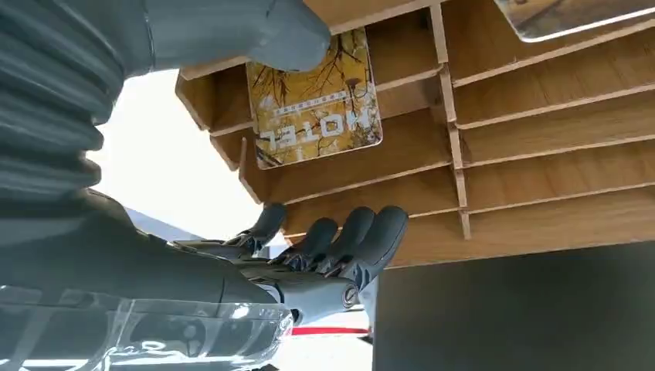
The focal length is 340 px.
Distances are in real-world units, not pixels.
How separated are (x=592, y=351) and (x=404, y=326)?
0.280 feet

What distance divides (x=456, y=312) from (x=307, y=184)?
10.6 cm

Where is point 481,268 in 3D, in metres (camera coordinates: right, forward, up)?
(0.086, 0.187, -0.045)

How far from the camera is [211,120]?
6.26 inches

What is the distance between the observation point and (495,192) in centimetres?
16.8

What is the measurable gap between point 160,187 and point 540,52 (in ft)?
1.34

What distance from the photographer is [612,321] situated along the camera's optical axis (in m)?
0.15

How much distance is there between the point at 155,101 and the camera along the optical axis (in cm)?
26.7

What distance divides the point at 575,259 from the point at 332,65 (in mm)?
156

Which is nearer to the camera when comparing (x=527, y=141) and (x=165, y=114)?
(x=527, y=141)

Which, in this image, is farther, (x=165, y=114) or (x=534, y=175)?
(x=165, y=114)

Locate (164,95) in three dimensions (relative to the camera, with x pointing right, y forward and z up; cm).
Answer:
(-12.9, 26.3, 7.3)

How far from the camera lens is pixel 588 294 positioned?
160 millimetres

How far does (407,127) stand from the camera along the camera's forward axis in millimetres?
170

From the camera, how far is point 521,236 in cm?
18.2

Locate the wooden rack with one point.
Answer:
[540,162]

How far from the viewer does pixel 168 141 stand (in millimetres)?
319
